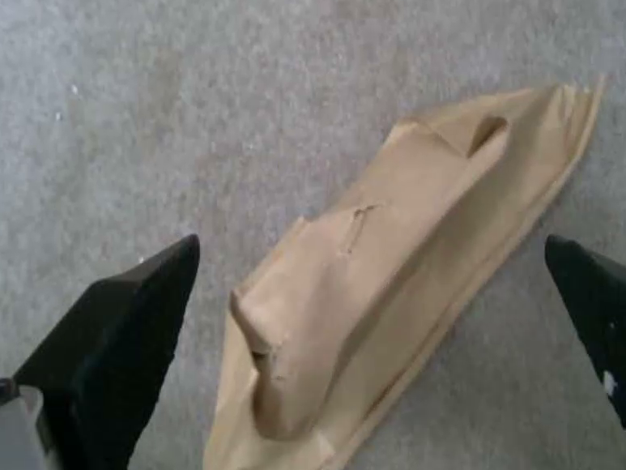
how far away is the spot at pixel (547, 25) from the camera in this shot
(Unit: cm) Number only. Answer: 20.5
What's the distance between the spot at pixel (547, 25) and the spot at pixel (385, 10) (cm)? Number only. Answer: 9.0
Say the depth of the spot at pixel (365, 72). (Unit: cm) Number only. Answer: 22.9
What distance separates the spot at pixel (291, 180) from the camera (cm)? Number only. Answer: 22.5
